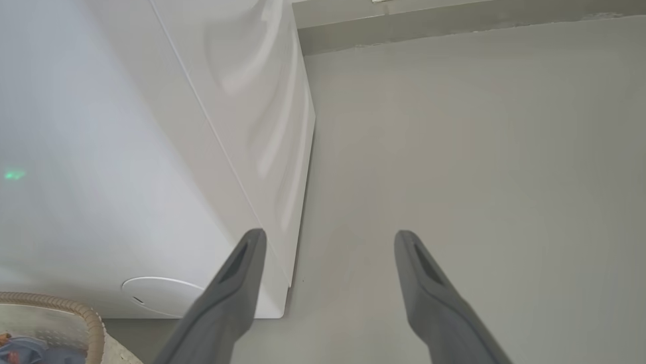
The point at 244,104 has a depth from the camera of 12.0 inches.
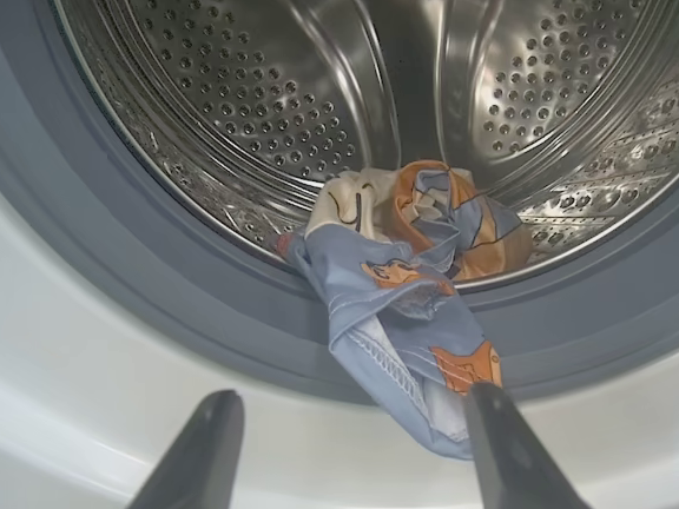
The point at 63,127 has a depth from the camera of 8.3 inches.
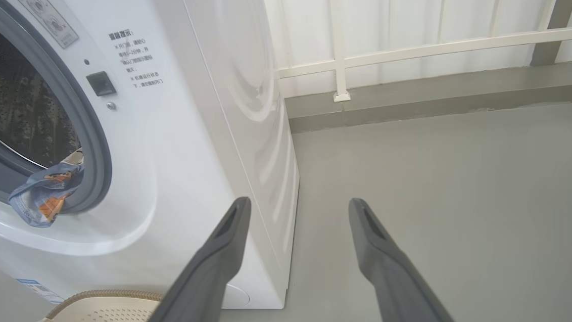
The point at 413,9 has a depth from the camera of 37.2 inches.
